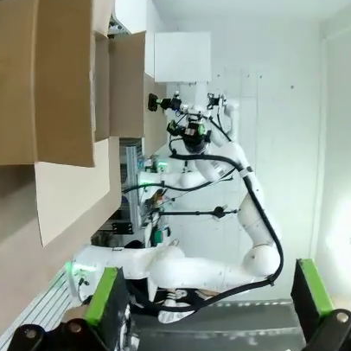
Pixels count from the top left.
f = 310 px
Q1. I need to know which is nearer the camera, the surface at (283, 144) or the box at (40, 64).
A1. box at (40, 64)

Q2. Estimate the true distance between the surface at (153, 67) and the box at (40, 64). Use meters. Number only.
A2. 2.01

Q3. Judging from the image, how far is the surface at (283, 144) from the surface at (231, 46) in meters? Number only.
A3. 1.18

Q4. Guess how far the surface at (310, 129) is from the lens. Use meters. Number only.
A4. 3.18

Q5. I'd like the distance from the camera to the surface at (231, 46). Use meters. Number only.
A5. 3.10

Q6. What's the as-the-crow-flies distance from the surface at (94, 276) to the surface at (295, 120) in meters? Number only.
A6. 2.83

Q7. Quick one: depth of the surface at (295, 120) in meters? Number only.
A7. 3.18

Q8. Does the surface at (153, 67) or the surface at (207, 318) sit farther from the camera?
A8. surface at (207, 318)

